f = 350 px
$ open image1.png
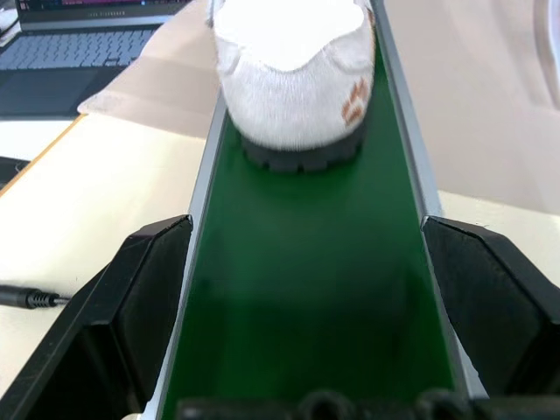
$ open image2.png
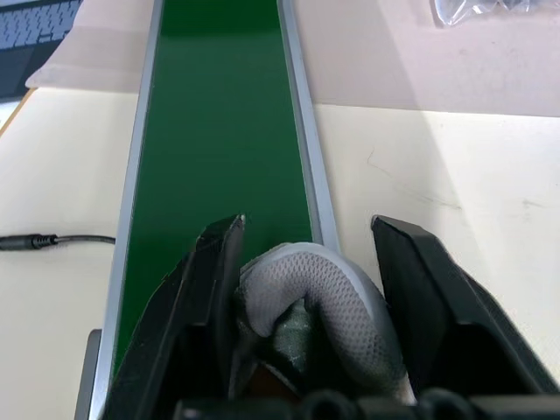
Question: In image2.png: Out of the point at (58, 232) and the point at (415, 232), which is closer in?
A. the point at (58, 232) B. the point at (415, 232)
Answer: B.

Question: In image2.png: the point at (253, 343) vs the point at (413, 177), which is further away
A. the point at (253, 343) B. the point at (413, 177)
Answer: B.

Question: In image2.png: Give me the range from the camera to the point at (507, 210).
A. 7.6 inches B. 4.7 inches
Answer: A.

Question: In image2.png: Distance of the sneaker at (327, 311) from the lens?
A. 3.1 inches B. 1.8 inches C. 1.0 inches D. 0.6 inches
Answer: A.

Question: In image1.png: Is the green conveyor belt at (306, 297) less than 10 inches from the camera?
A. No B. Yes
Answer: B.

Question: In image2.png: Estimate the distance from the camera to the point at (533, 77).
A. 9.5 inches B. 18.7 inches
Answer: A.

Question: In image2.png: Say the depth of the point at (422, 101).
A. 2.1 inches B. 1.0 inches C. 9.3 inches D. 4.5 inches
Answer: C.

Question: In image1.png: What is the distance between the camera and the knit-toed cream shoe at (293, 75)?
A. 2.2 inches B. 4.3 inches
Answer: B.

